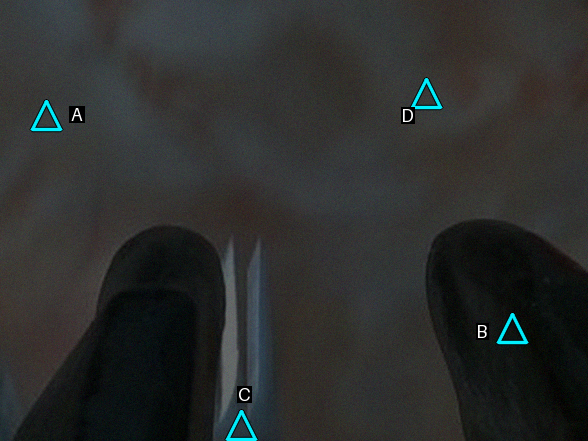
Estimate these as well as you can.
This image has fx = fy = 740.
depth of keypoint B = 7.7 cm.
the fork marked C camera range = 15.1 cm.
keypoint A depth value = 21.6 cm.
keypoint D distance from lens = 24.3 cm.
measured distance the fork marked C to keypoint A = 11.9 cm.
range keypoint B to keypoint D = 17.5 cm.
